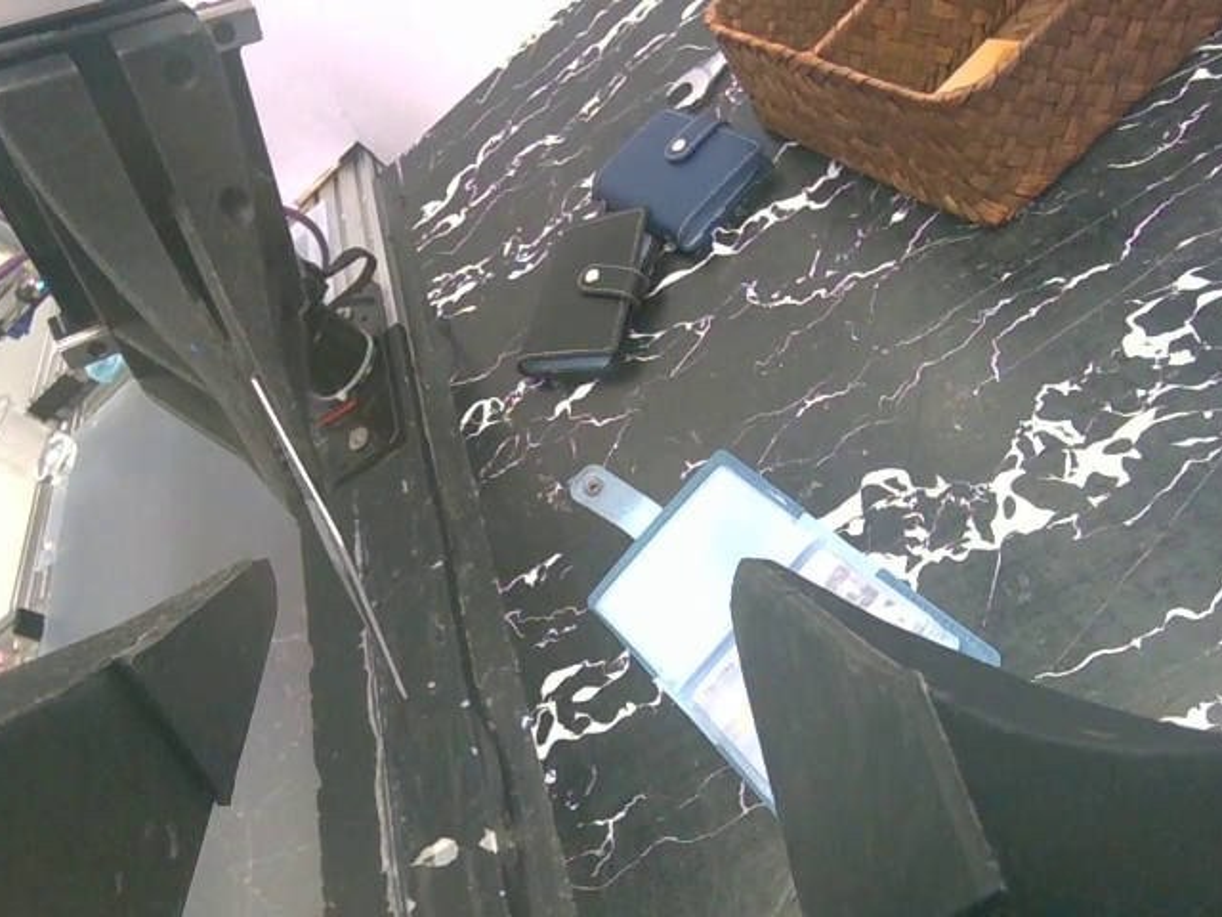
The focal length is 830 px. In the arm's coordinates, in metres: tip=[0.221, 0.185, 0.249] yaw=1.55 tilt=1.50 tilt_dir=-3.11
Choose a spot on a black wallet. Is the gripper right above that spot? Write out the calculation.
Black wallet: at (592, 287)
Spot straight below the gripper: (875, 809)
Error right in the picture ≈ -0.083 m
Error up in the picture ≈ 0.306 m
Picture right, in the arm's axes = (cos(yaw), sin(yaw)) = (cos(1.55), sin(1.55)) = (0.021, 1.000)
Picture up, in the arm's axes = (-sin(yaw), cos(yaw)) = (-1.000, 0.021)
Move = error right × picture right + error up × picture up = -0.083 × (0.021, 1.000) + 0.306 × (-1.000, 0.021) = (-0.308, -0.077) m
New position = tip + move = (0.221, 0.185) + (-0.308, -0.077) = (-0.087, 0.108) m
Length of the move = √((-0.308)² + (-0.077)²) = 0.317 m
Lined up (within 0.02 m)? 0.317 ≥ 0.02, so no
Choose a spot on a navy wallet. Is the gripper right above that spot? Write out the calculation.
Navy wallet: at (686, 163)
Spot straight below the gripper: (875, 809)
Error right in the picture ≈ -0.012 m
Error up in the picture ≈ 0.372 m
Picture right, in the arm's axes = (cos(yaw), sin(yaw)) = (cos(1.55), sin(1.55)) = (0.021, 1.000)
Picture up, in the arm's axes = (-sin(yaw), cos(yaw)) = (-1.000, 0.021)
Move = error right × picture right + error up × picture up = -0.012 × (0.021, 1.000) + 0.372 × (-1.000, 0.021) = (-0.372, -0.004) m
New position = tip + move = (0.221, 0.185) + (-0.372, -0.004) = (-0.151, 0.181) m
Length of the move = √((-0.372)² + (-0.004)²) = 0.372 m
Lined up (within 0.02 m)? 0.372 ≥ 0.02, so no
